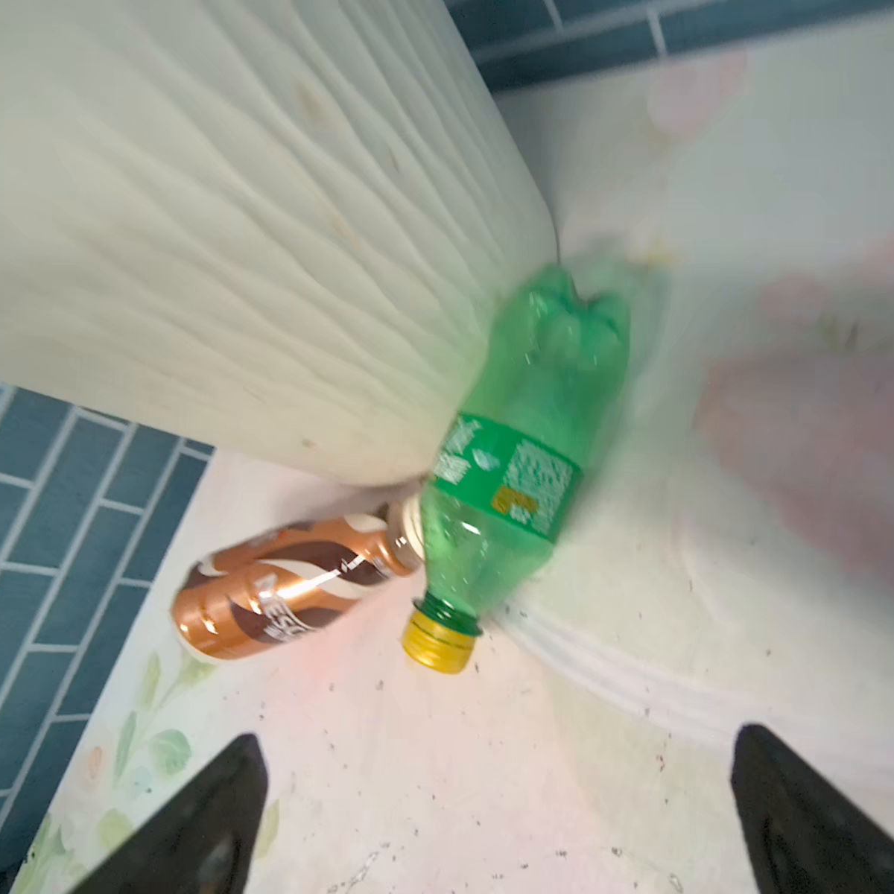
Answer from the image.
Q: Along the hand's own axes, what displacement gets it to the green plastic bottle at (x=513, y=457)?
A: 0.010m right, 0.005m up, 0.111m forward
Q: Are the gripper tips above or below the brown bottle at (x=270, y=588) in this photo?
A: below
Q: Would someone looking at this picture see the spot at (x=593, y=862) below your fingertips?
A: yes
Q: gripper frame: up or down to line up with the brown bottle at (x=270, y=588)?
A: down
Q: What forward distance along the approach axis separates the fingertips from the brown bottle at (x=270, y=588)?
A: 0.140m
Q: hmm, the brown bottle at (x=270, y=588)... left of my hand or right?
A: left
